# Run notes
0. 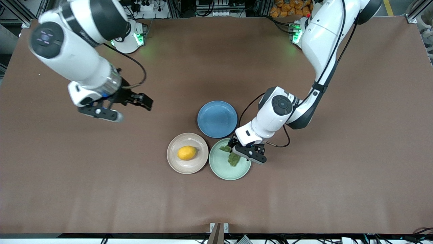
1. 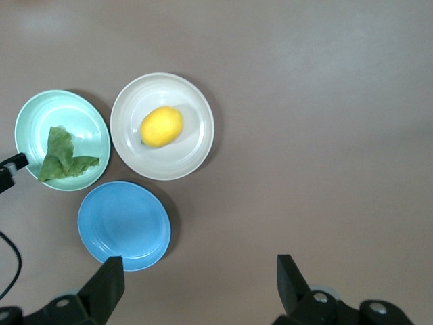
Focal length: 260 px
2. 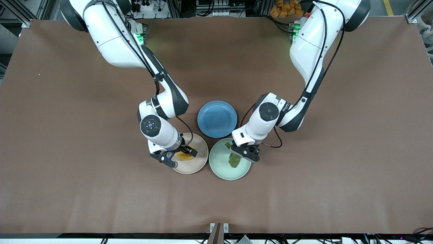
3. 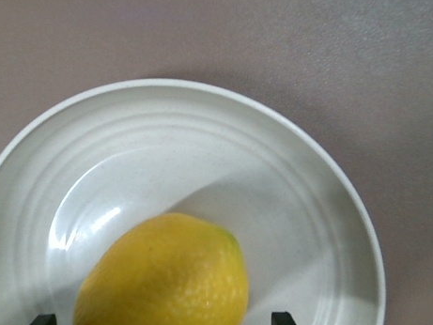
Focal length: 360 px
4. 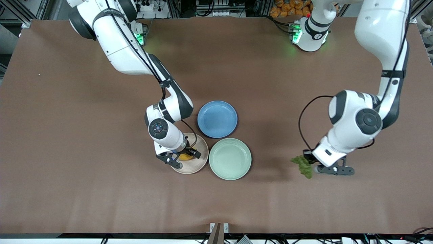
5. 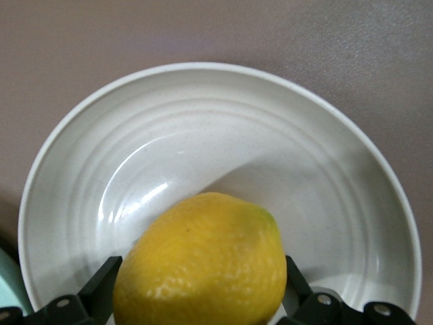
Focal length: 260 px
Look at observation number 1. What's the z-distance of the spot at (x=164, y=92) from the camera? Maybe 48.8 cm.
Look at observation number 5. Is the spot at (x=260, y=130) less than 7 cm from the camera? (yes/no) no
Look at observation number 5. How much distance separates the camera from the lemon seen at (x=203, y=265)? 9.2 cm.
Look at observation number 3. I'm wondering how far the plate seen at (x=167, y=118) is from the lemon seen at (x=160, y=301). I get 8.0 cm.
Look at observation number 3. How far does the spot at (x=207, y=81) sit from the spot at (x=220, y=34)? It comes to 2.1 cm.
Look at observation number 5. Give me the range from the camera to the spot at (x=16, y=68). Maybe 15.2 cm.
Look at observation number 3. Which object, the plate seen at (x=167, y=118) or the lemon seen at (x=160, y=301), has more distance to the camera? The plate, by depth.
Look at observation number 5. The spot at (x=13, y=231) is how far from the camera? 17.1 cm.
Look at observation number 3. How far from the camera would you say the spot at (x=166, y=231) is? It's roughly 13.5 cm from the lens.
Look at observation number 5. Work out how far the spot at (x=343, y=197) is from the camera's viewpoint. About 12.2 cm.
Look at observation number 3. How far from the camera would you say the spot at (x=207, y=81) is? About 17.5 cm from the camera.
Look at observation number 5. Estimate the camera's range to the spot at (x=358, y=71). That's 12.3 cm.
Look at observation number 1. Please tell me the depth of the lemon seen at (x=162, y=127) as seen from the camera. The camera is 44.1 cm from the lemon seen at (x=162, y=127).
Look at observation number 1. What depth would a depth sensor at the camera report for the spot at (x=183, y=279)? Maybe 55.9 cm.
